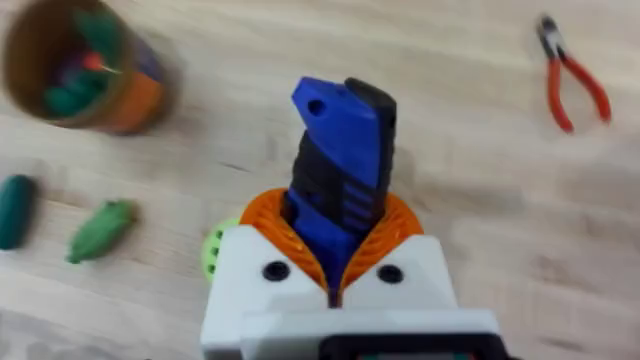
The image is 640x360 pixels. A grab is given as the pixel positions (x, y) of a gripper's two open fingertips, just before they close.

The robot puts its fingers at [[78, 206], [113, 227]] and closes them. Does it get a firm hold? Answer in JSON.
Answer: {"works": false, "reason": "finger_hits_object"}

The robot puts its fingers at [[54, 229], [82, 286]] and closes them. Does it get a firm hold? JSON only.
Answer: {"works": false, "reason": "misses"}

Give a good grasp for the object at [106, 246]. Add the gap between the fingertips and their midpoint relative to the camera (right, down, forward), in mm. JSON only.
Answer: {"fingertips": [[84, 217], [130, 248]], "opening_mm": 71, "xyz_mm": [-260, 70, 436]}

